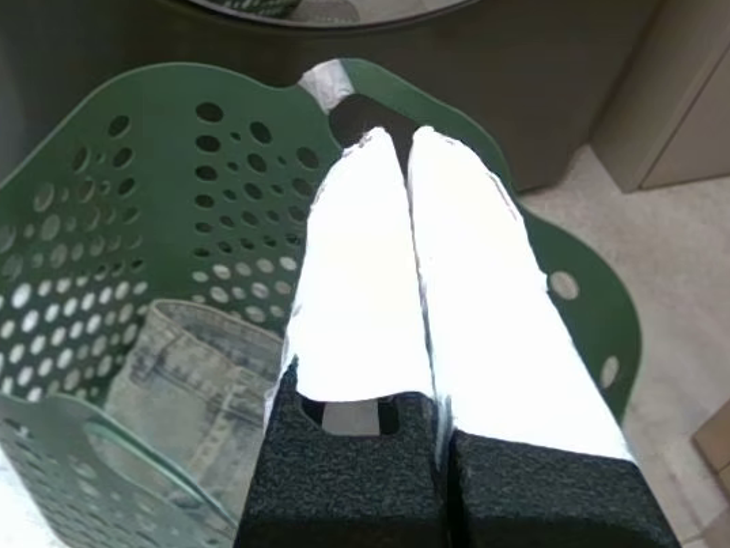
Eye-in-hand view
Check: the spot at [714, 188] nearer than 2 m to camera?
Yes.

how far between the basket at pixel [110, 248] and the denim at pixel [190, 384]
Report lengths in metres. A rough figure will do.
I'd say 0.14 m.

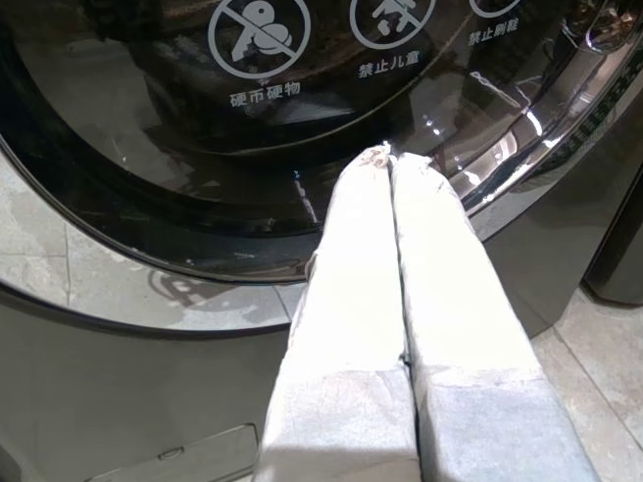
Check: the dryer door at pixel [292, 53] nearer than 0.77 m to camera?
Yes.

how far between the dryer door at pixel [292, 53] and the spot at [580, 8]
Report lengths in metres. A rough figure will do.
I'd say 0.22 m.

